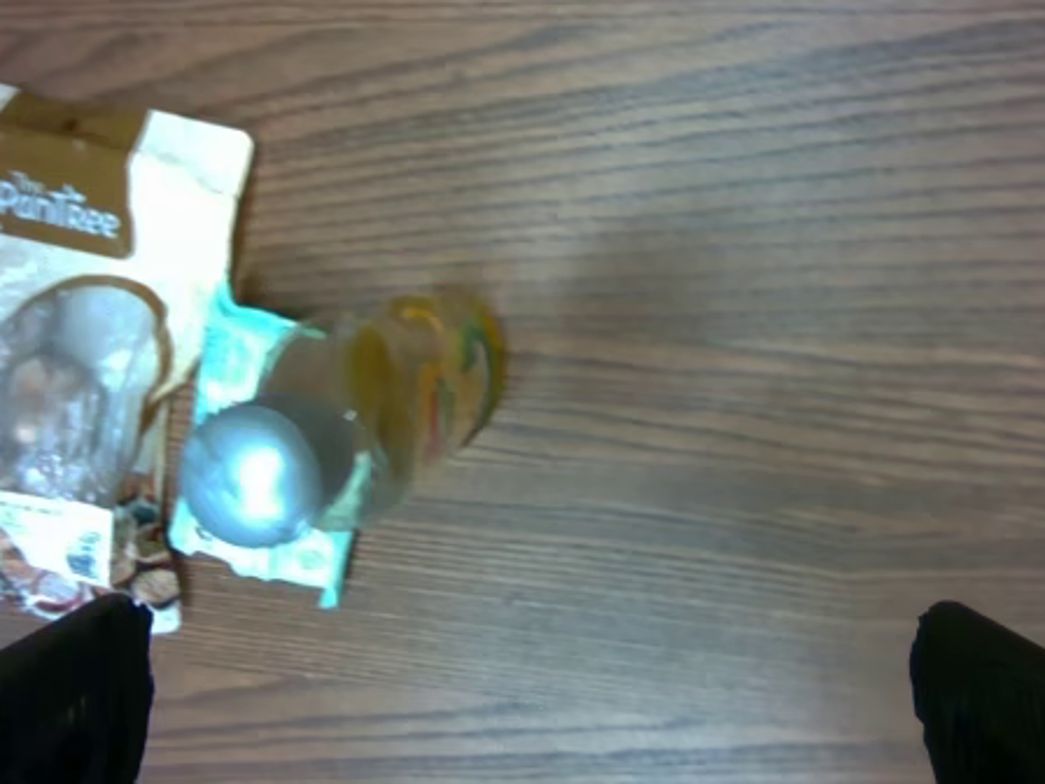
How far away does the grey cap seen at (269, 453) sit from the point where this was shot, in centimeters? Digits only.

15.2

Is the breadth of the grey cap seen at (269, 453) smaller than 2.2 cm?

Nope.

